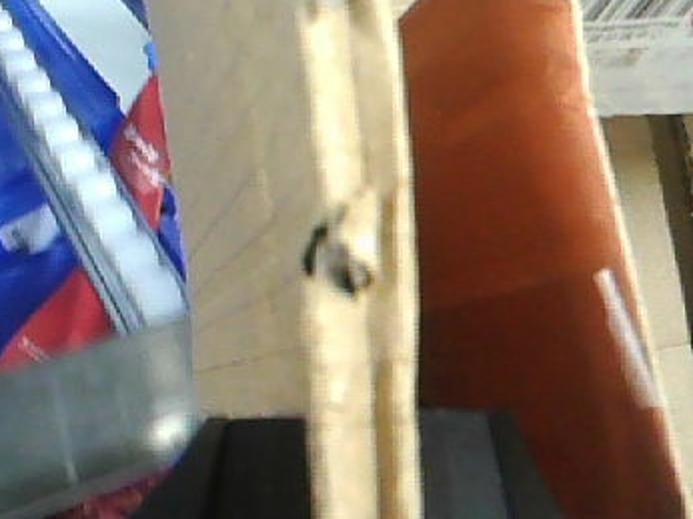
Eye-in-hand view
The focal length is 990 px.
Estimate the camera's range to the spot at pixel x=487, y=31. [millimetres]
153

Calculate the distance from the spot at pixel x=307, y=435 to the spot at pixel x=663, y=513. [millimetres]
68

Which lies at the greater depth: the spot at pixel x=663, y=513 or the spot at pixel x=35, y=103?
spot at pixel x=35, y=103

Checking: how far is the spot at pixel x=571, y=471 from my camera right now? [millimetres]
148

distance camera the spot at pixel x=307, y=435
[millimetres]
87

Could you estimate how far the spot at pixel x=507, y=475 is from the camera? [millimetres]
92

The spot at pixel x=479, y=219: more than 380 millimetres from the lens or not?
no

